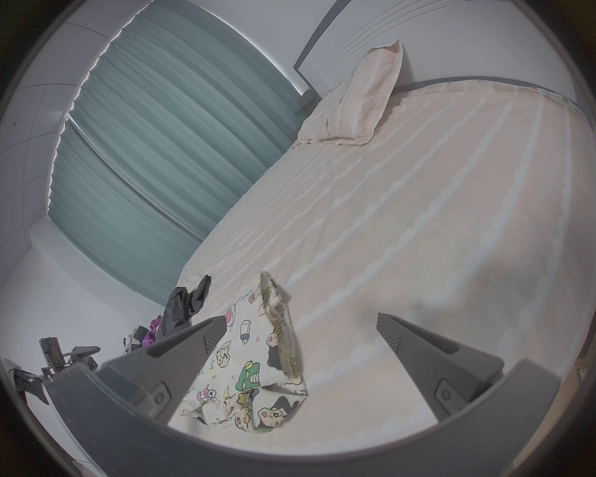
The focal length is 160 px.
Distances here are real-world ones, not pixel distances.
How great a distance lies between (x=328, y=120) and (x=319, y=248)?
51.4 centimetres

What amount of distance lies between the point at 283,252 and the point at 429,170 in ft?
1.01

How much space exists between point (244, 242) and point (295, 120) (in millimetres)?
1414

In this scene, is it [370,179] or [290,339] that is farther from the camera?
[370,179]

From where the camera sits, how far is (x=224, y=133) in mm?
1203

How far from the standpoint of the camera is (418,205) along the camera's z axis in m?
0.18

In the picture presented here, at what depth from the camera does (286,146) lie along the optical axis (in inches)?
56.16

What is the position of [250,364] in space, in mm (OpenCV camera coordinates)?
(-63, 168, 177)

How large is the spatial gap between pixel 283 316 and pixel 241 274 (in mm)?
225

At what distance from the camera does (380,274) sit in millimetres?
175

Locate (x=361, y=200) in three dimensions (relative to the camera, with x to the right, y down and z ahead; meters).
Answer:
(0.112, -0.067, 0.266)

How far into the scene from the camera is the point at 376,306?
15.7 centimetres

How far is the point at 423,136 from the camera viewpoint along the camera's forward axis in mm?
238

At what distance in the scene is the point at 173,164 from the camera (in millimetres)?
1194

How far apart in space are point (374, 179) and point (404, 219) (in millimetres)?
118

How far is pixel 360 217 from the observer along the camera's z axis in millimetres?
248

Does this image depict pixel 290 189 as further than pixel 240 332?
Yes

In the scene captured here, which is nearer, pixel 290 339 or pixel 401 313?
pixel 401 313

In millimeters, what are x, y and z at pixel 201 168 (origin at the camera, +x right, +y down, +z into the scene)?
(-903, -658, 1302)

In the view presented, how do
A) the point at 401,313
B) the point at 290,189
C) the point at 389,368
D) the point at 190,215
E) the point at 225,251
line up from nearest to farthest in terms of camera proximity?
1. the point at 389,368
2. the point at 401,313
3. the point at 290,189
4. the point at 225,251
5. the point at 190,215

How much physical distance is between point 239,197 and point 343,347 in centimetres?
161.4

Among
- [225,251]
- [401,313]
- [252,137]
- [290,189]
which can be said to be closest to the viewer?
[401,313]

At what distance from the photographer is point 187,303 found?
21.28 inches
